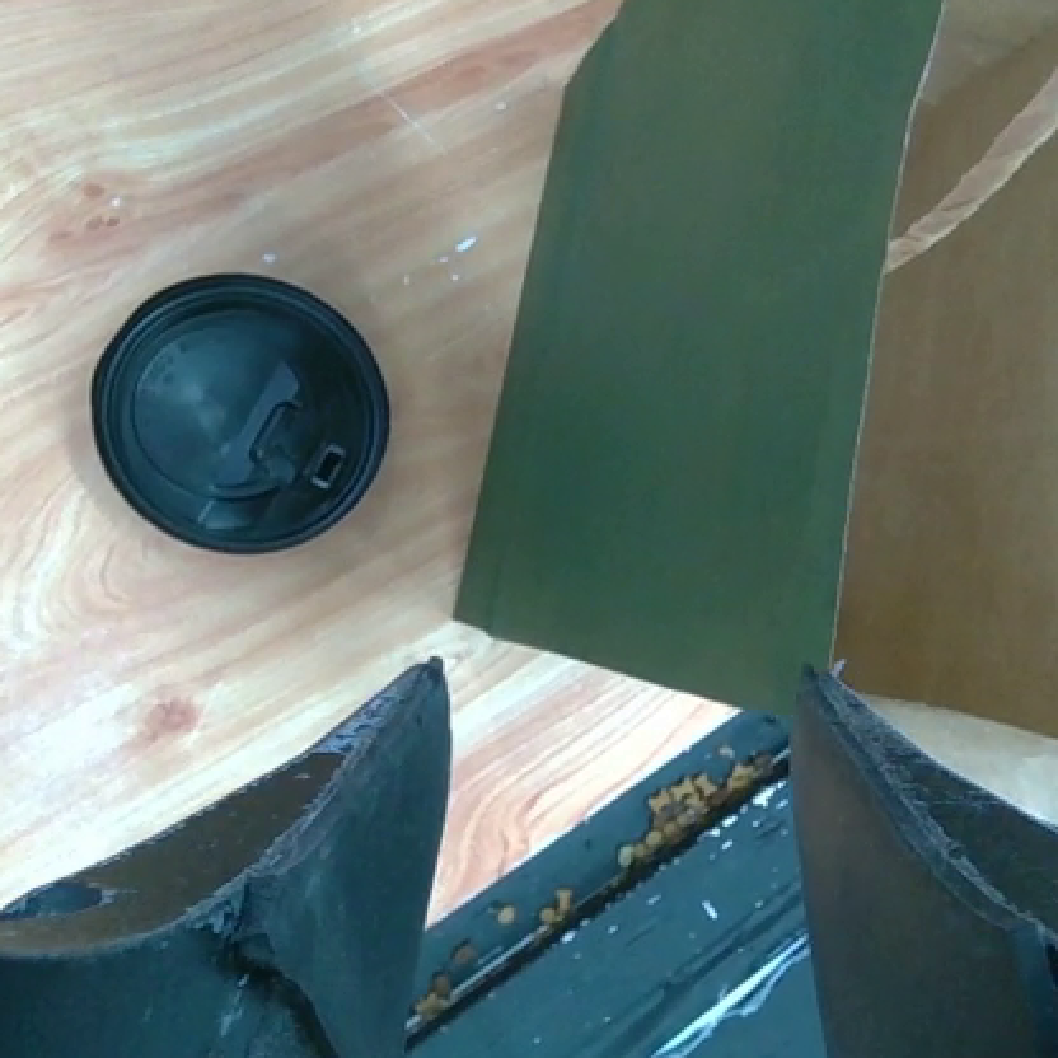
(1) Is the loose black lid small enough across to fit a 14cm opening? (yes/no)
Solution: Yes.
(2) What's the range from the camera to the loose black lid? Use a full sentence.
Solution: From where the picture was taken, the loose black lid is about 36.7cm away.
